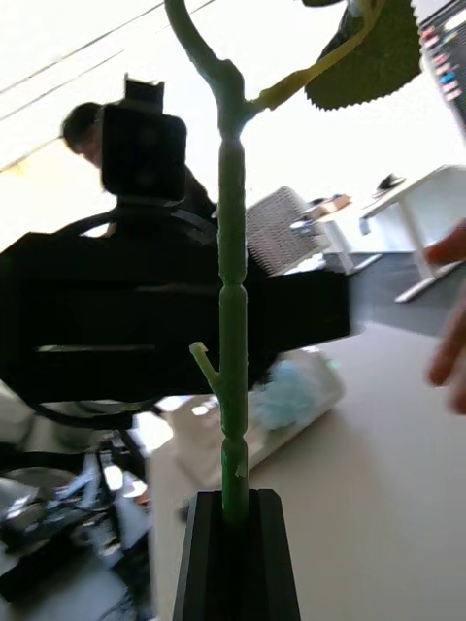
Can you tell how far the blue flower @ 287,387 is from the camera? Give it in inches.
29.1 in.
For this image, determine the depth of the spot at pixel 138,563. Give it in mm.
1755 mm.
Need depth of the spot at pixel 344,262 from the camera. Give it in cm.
418.5 cm.
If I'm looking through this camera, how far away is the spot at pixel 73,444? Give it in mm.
493 mm.
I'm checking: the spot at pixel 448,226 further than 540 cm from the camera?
No.
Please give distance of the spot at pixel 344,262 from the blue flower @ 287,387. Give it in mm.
3699 mm.
